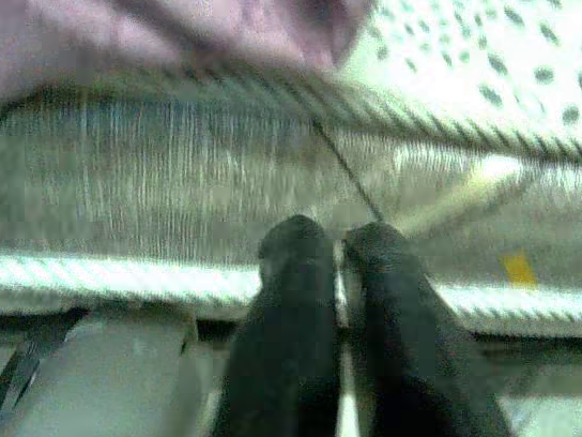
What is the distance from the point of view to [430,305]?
6.6 centimetres

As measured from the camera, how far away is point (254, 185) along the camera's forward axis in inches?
6.05

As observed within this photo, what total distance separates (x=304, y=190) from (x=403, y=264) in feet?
0.271

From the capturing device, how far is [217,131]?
0.137 metres

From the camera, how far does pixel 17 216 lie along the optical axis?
156 millimetres

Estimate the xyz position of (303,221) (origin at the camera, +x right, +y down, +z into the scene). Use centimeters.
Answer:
(0.3, 0.1, 10.2)

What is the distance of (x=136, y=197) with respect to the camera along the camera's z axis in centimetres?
15.3

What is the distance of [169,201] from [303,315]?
0.345 feet

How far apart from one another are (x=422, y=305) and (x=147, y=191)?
0.113m

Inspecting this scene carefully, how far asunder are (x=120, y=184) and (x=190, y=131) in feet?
0.109

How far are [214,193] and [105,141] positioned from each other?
0.038 meters

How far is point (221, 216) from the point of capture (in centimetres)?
16.3

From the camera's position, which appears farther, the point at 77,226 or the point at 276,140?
the point at 77,226

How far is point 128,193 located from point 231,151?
40mm

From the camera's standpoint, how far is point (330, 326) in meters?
0.064

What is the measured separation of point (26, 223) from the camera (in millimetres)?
160

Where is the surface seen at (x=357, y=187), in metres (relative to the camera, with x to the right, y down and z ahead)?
(0.024, -0.011, 0.156)

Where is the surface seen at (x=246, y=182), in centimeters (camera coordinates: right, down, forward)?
(-1.5, -1.2, 15.2)

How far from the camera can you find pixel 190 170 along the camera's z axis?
0.147 meters
